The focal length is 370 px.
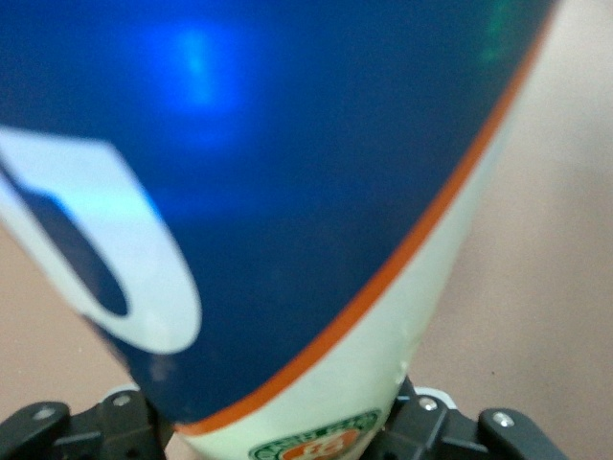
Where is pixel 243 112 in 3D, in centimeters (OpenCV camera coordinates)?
(-1.0, -1.9, 5.7)

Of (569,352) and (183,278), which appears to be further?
(569,352)

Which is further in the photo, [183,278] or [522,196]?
[522,196]

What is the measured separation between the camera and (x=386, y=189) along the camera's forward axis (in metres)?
0.066

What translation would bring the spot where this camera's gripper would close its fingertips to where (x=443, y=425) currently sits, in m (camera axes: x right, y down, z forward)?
(0.048, -0.009, -0.062)

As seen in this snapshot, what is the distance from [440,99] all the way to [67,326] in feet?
0.784

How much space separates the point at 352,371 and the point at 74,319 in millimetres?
209

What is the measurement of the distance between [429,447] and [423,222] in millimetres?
54

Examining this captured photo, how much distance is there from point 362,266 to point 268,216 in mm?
20

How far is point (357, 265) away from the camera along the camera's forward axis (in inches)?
2.69

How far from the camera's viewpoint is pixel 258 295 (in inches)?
2.61

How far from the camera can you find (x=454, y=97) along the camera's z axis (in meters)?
0.068

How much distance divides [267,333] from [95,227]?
35 millimetres

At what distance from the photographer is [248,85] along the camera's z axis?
56 mm

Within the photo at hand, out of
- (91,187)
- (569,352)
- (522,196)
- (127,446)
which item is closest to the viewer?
(91,187)

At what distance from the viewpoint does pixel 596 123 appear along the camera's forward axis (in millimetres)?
377

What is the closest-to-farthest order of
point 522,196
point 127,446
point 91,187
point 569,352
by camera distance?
1. point 91,187
2. point 127,446
3. point 569,352
4. point 522,196

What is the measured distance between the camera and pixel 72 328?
0.217 meters

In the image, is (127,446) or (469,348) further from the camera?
(469,348)

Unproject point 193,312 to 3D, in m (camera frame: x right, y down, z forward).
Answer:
(-0.021, 0.014, 0.067)

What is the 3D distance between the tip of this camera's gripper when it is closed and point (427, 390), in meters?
0.073

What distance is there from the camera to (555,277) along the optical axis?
24.7 cm

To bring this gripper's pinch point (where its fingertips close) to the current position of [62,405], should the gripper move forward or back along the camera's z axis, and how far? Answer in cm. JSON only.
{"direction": "back", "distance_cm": 5.9}

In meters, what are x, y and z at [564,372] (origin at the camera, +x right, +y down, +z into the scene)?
(0.142, 0.077, 0.204)

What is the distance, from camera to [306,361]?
0.072 metres

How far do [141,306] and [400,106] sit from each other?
0.191ft

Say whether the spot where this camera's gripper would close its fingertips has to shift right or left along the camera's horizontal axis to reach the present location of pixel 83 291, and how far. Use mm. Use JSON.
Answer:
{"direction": "left", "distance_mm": 33}
